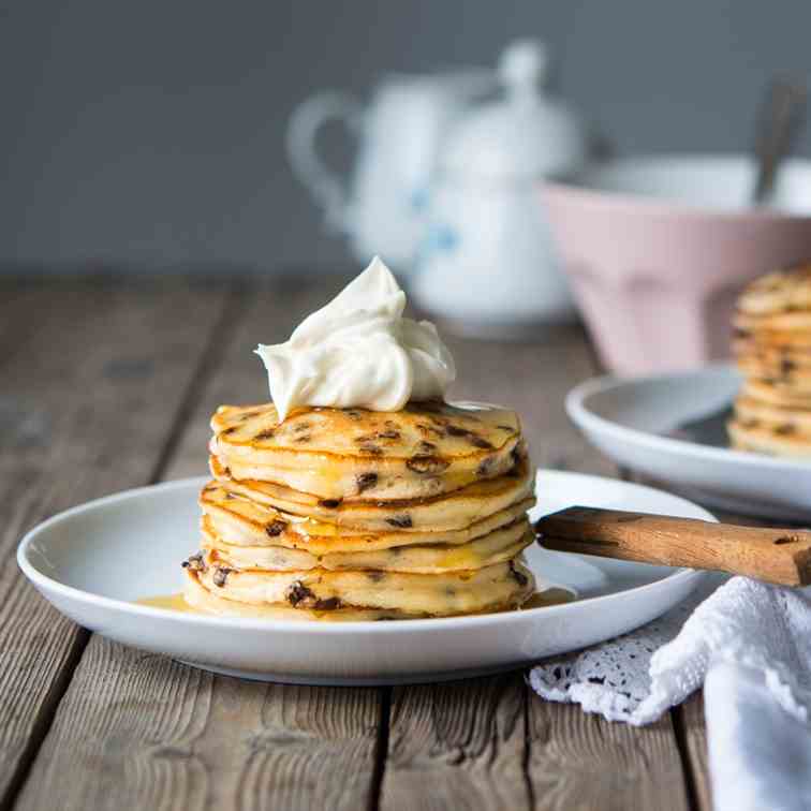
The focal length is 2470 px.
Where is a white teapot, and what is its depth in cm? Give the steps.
Pixel: (500, 208)
Edge pixels: (476, 333), (532, 41)
Size in the image = √((532 − 476)² + (333 − 41)²) = 297 px
Actual size ≈ 16.1 cm
Depth = focal length × actual size ÷ size in the image = 2470 × 16.1 ÷ 297 = 133.9 cm
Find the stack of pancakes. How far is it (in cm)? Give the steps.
Pixel: (364, 515)
Edge pixels: (203, 525), (531, 502)
Size in the image = √((531 − 203)² + (525 − 502)²) = 329 px
Actual size ≈ 9.4 cm
Depth = focal length × actual size ÷ size in the image = 2470 × 9.4 ÷ 329 = 70.6 cm
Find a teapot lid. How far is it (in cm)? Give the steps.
Pixel: (517, 126)
Edge pixels: (475, 176), (548, 59)
Size in the image = √((548 − 475)² + (176 − 59)²) = 138 px
Actual size ≈ 7.5 cm
Depth = focal length × actual size ÷ size in the image = 2470 × 7.5 ÷ 138 = 134.2 cm
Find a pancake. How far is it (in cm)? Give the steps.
Pixel: (373, 588)
Edge pixels: (187, 569), (531, 591)
Size in the image = √((531 − 187)² + (591 − 569)²) = 345 px
Actual size ≈ 9.8 cm
Depth = focal length × actual size ÷ size in the image = 2470 × 9.8 ÷ 345 = 70.2 cm
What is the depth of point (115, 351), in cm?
132.8
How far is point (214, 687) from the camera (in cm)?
70.5
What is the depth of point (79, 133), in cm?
166.2
